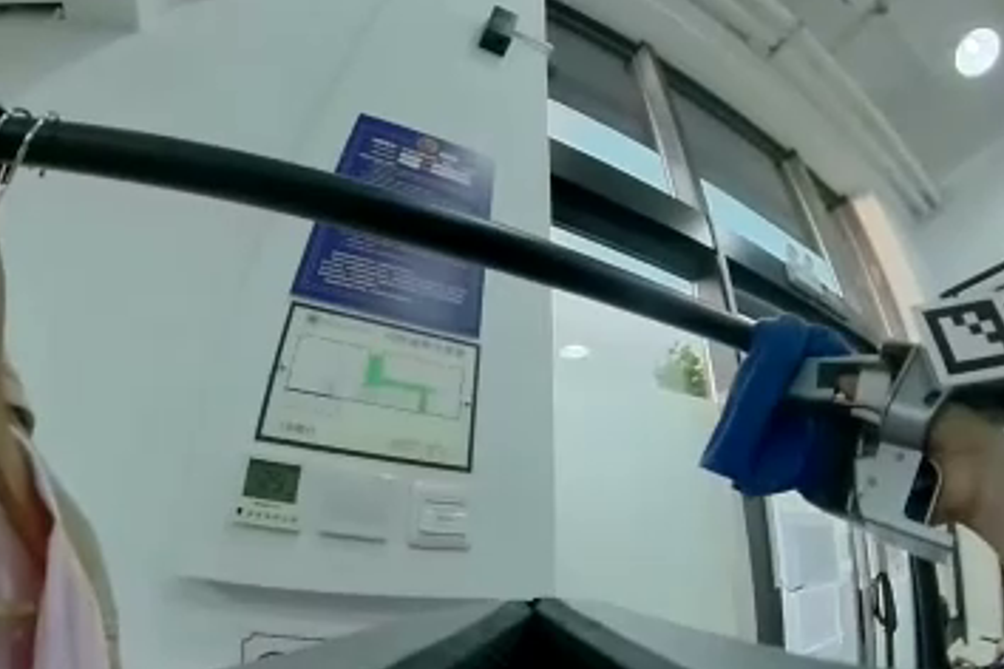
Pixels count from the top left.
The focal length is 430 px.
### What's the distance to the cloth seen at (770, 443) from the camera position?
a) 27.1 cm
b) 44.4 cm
a

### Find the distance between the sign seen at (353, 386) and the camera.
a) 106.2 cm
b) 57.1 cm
b

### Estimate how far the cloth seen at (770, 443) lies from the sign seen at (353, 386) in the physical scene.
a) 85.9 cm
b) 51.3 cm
b

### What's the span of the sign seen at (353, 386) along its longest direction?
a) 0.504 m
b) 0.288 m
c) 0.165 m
b

